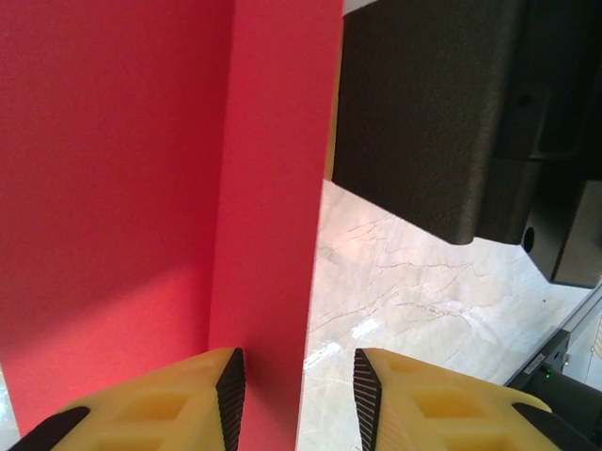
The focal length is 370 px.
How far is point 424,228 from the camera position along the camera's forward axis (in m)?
0.084

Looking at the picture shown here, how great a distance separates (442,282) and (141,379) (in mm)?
202

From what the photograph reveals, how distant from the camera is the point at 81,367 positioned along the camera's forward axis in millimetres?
106

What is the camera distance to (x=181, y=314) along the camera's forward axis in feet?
0.401

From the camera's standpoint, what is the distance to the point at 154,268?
0.113 m

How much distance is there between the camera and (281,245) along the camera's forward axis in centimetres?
9.1

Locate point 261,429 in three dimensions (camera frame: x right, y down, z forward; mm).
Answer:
(-10, 56, 101)

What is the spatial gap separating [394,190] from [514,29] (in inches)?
1.45

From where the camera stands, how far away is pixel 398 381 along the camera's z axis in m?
0.070

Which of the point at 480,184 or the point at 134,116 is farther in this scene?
the point at 134,116

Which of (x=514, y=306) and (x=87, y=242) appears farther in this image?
(x=514, y=306)

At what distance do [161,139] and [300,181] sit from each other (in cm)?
4.7

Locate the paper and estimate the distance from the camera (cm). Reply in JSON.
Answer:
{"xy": [268, 187], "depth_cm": 9.4}

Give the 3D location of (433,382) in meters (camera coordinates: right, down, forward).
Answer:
(0.026, 0.030, 0.070)

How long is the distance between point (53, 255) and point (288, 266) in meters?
0.061

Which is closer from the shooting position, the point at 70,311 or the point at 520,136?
the point at 520,136

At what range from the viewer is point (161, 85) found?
102 mm

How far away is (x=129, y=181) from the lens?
0.336ft
